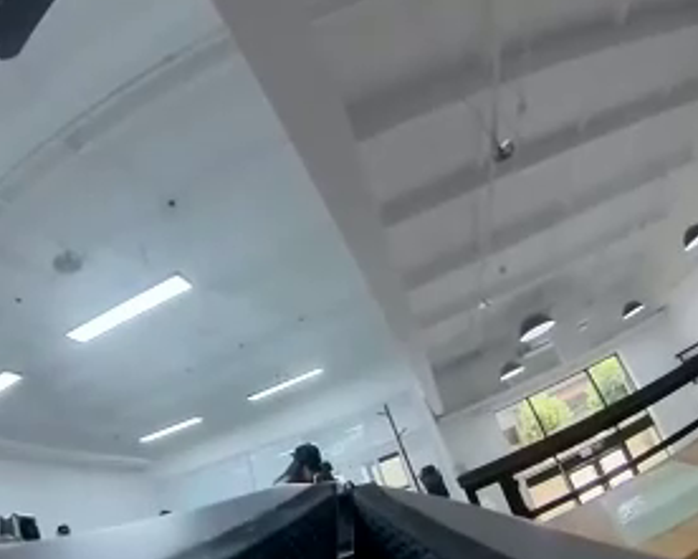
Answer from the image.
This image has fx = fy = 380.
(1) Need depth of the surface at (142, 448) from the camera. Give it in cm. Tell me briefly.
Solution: Close to 622cm.
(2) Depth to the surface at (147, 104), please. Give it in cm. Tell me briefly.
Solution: About 222cm.
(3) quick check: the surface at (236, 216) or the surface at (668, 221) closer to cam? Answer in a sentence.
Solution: The surface at (236, 216) is nearer the lens.
